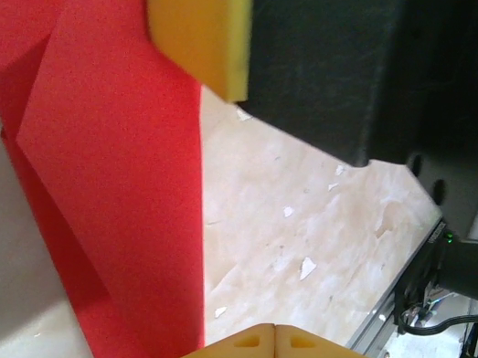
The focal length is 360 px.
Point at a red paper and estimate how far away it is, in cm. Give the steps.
Pixel: (108, 136)
Opposite edges: (61, 213), (199, 131)
Size in pixels = √((199 - 61)² + (213 - 131)²) = 161 px
Physical size ≈ 4.7 cm
Distance from the camera = focal length · physical size / size in pixels = 360 · 4.7 / 161 = 10.5 cm
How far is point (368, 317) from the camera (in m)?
0.30
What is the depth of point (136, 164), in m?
0.10
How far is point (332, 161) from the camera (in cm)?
19.3
